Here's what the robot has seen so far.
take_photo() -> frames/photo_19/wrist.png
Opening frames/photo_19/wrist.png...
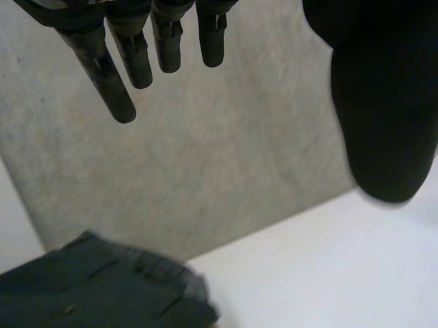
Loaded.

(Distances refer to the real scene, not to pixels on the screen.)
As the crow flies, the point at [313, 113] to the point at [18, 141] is 27.1 in.
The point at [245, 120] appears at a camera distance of 25.7 in.
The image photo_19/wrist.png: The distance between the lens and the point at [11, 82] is 22.3 in.
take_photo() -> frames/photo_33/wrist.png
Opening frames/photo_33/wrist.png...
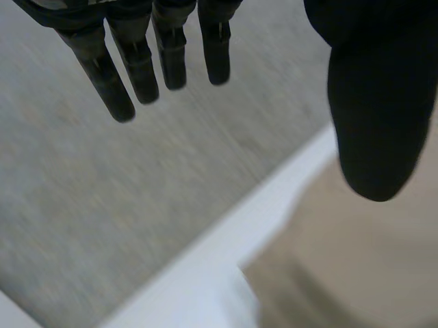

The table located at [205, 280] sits 18.0 in from the camera.
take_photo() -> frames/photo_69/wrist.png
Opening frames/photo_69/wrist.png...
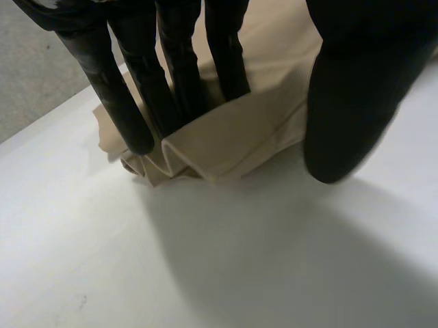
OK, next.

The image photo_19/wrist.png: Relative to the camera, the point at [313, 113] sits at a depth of 26.7 in.
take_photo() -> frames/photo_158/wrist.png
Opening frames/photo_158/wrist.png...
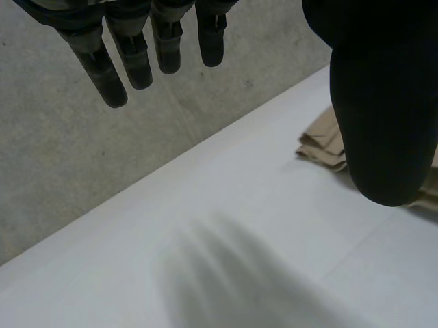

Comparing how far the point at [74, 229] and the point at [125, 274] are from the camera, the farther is the point at [74, 229].
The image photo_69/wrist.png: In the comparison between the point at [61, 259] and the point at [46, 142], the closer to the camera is the point at [61, 259].
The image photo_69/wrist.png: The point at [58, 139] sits 14.3 in from the camera.
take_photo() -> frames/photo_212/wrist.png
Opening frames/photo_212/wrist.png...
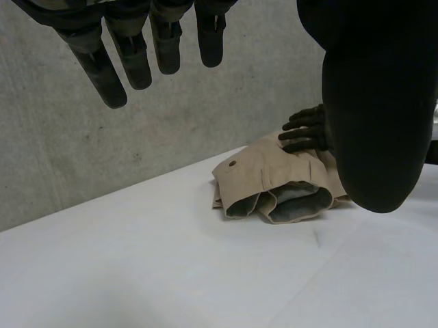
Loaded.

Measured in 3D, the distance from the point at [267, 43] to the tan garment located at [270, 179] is 29.6 in.
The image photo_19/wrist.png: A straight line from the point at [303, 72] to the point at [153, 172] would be 17.4 in long.
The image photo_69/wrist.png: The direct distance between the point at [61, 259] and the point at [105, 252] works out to 1.3 in.
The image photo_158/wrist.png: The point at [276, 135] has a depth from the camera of 19.0 in.
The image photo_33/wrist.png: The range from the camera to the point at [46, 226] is 21.8 in.
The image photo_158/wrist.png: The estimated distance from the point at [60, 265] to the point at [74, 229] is 5.5 in.
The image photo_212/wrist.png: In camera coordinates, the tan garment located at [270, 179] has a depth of 17.7 in.
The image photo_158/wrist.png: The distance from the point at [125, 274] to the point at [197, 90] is 19.6 in.
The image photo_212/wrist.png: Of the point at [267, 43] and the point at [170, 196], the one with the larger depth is the point at [267, 43].
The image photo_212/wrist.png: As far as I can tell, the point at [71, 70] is 23.3 in from the camera.
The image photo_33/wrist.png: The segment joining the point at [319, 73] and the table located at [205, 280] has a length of 22.9 in.
